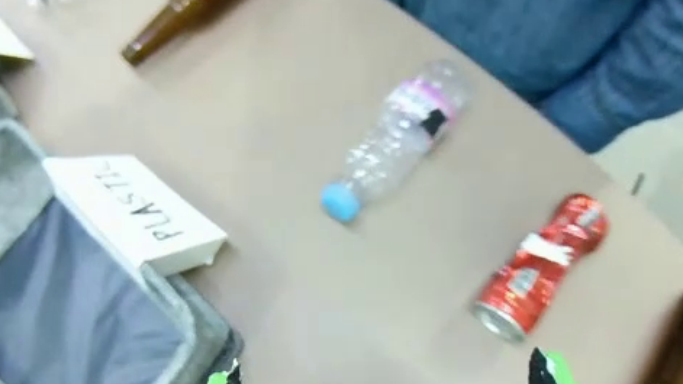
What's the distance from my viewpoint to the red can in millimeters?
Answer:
That's 402 millimeters.
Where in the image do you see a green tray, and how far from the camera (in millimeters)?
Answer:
No green tray in view, so I can't say.
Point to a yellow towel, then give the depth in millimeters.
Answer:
I can't answer that: there isn't a yellow towel in the photo.
